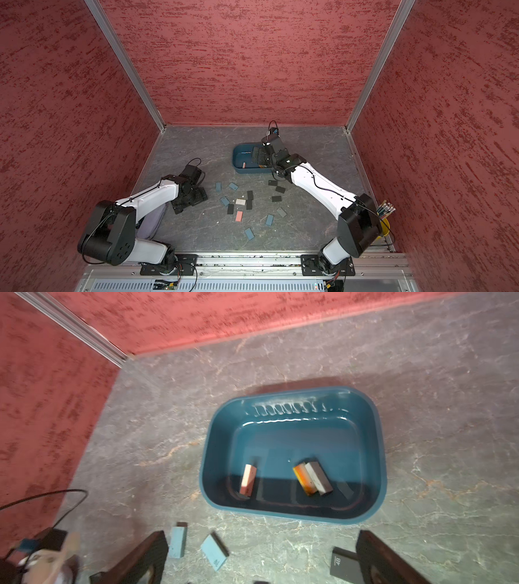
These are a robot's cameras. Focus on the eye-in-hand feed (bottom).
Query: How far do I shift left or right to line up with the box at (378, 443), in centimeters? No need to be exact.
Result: 13 cm right
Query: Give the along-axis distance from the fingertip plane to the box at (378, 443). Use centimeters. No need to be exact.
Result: 13 cm
